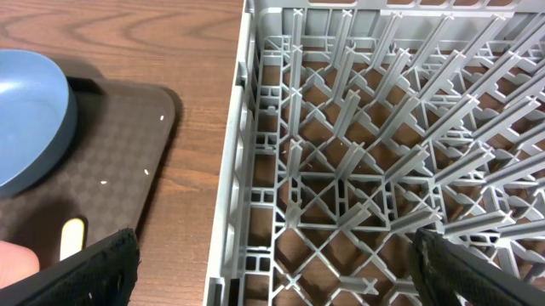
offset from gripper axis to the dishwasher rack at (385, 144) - Right 13.3 centimeters, then down 5.4 centimeters.
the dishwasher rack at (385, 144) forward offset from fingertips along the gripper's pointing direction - 22.5 centimeters.
